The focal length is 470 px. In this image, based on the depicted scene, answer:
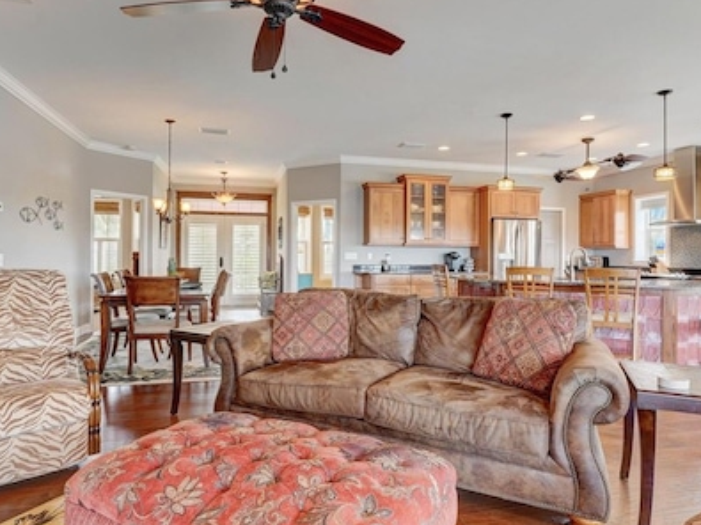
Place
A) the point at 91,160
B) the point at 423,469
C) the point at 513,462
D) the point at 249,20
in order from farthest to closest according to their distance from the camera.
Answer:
the point at 91,160 → the point at 249,20 → the point at 513,462 → the point at 423,469

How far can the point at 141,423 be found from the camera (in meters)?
3.26

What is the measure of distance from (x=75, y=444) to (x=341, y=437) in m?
1.55

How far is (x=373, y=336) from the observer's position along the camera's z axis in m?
3.10

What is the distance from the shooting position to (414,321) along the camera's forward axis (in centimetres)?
308

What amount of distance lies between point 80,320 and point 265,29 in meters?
5.80

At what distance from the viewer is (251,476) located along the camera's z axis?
1443mm

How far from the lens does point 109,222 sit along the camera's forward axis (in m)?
8.18

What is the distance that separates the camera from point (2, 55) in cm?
379

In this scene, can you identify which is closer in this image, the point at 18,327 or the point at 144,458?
the point at 144,458

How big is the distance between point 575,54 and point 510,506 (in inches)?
129

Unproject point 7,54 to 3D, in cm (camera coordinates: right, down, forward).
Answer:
(-273, -167, 376)

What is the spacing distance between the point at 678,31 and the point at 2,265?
5923 mm

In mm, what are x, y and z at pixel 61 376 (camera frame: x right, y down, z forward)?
(-1645, 648, 2725)

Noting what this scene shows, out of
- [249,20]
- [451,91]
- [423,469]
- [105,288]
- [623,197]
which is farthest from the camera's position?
[623,197]

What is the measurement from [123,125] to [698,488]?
630cm

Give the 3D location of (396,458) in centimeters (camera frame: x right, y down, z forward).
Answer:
(16, 66, 161)

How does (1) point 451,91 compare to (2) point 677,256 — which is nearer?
(1) point 451,91

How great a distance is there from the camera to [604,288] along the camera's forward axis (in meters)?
4.38

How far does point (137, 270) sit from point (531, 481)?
6.78 meters

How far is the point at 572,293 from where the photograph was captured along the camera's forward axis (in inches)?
190

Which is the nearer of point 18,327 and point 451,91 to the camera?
point 18,327

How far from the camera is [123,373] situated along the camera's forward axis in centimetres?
455
